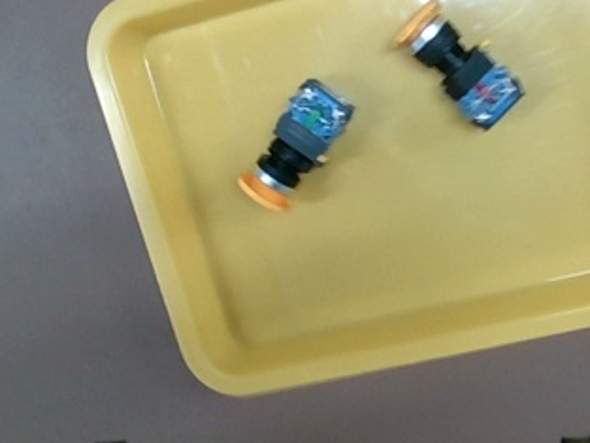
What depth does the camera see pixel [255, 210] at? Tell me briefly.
Relative to the camera, pixel [255, 210] sits at a depth of 491 millimeters.
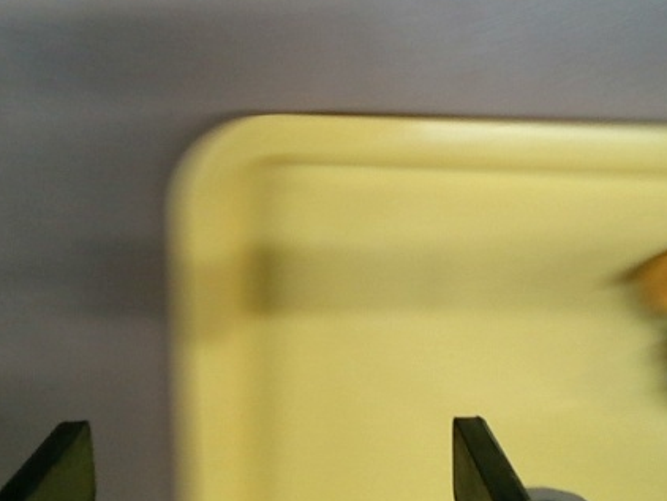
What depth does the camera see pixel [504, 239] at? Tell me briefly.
Relative to the camera, pixel [504, 239] sits at a depth of 258 millimeters.
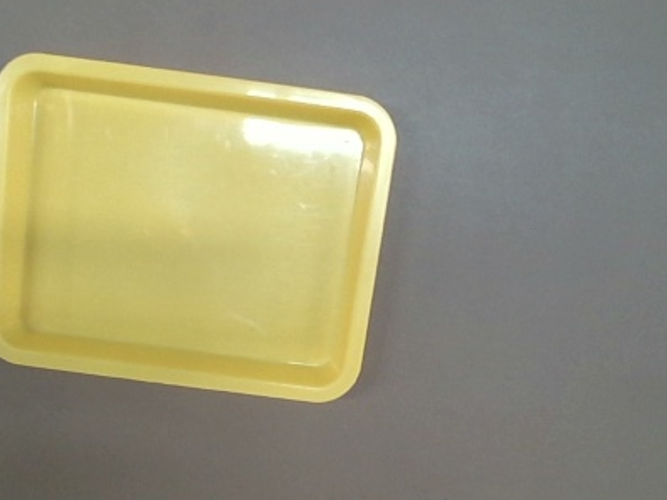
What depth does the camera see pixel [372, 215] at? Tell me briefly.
Relative to the camera, pixel [372, 215] sits at a depth of 551 millimeters.
